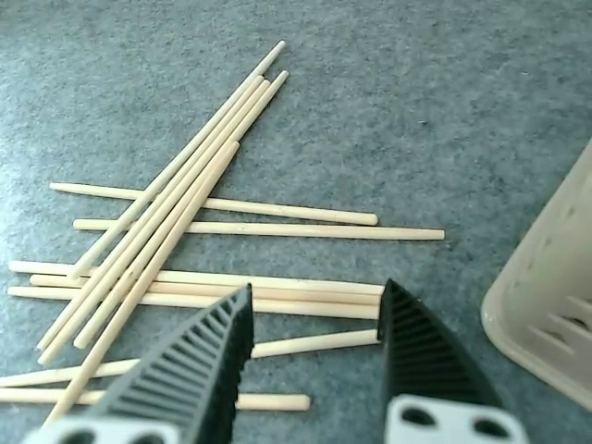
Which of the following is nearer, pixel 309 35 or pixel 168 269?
pixel 168 269

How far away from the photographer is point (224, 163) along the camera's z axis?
8.88 inches

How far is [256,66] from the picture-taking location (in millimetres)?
271

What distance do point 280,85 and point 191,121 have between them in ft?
0.193

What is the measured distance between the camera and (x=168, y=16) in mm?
318

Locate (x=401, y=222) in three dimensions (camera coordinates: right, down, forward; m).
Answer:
(0.051, 0.000, 0.197)

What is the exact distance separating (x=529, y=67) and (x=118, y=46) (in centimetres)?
27.4

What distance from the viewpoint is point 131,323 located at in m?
0.192

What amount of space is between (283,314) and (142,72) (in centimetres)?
20.3

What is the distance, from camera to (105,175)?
24.3cm

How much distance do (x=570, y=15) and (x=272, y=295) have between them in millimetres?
246

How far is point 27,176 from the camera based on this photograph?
0.253 m

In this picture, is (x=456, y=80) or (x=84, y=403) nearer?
(x=84, y=403)

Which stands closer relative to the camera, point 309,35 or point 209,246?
point 209,246

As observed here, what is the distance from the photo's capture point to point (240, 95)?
254 mm

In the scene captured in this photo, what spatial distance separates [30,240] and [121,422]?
7.47 inches

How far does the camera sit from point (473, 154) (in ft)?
0.689

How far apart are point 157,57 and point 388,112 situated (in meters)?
0.168

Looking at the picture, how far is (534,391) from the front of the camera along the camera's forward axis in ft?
0.503

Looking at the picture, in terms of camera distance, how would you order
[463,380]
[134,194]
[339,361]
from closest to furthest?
[463,380] → [339,361] → [134,194]

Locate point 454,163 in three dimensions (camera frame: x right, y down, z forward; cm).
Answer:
(8.0, -3.0, 20.9)

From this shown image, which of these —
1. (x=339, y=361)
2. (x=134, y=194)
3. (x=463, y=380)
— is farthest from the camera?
(x=134, y=194)

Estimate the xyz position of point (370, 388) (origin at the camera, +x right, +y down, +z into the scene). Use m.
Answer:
(0.030, 0.064, 0.163)
